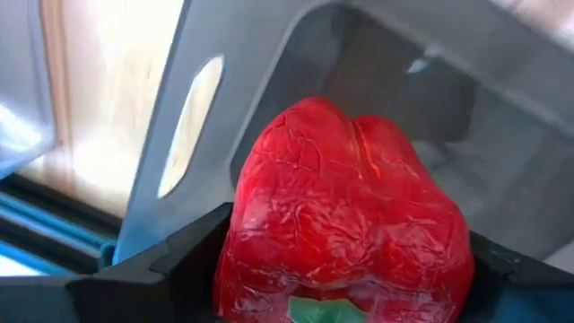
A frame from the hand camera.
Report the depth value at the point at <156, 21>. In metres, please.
0.146 m.
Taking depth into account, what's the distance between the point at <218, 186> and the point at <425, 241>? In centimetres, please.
14.3 cm.
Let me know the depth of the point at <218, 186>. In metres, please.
0.183 m.
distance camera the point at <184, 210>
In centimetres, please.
19.8 cm.
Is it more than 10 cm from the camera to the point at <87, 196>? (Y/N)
Y.
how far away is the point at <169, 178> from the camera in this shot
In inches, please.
7.4 in.
